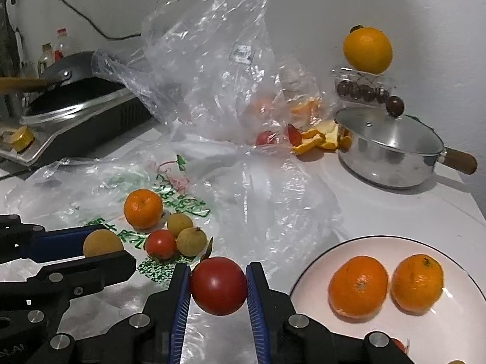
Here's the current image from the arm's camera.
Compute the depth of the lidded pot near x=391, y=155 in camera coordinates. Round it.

roughly 26 cm

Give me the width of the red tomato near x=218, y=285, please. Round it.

roughly 3 cm

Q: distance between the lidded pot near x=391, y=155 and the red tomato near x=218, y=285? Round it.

roughly 27 cm

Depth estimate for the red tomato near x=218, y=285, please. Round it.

roughly 11 cm

